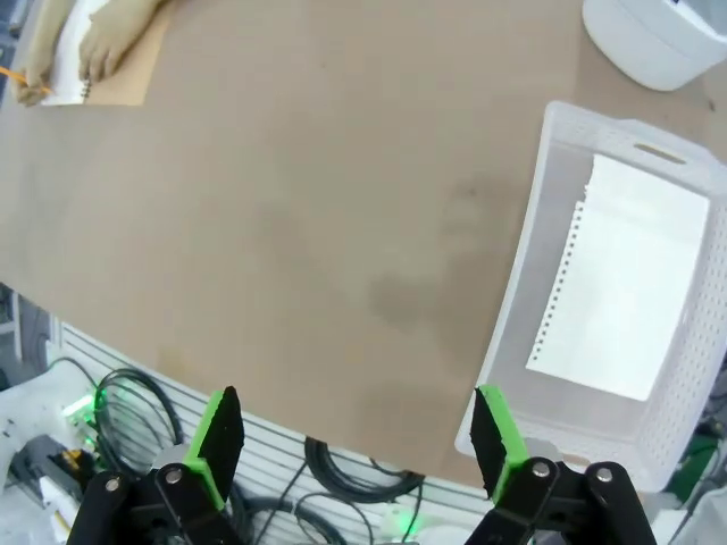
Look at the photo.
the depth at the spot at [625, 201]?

About 32.1 centimetres

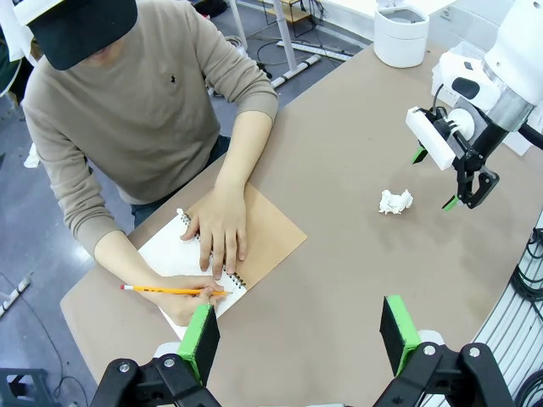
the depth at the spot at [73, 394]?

About 122.4 centimetres

